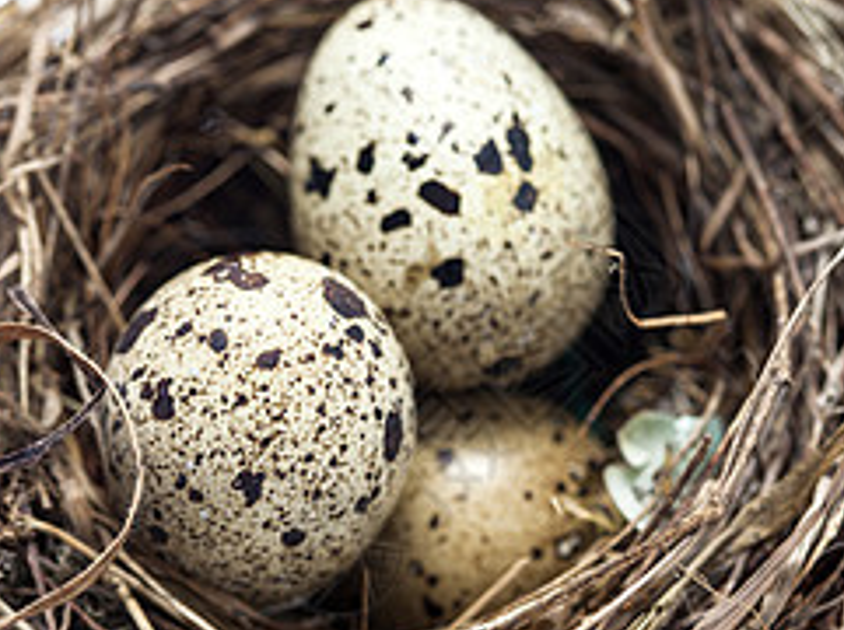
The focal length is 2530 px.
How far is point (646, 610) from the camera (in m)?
0.179
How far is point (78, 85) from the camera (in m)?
0.197
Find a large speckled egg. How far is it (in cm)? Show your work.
Location: (450, 187)
Endpoints: (358, 5), (541, 365)
Size in the image = sqrt((541 - 358)**2 + (365 - 5)**2) = 404 px
Actual size ~ 3.1 cm
Distance from the camera = focal length * actual size / size in the image = 2530 * 3.1 / 404 = 19.4 cm
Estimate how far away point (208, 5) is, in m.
0.206
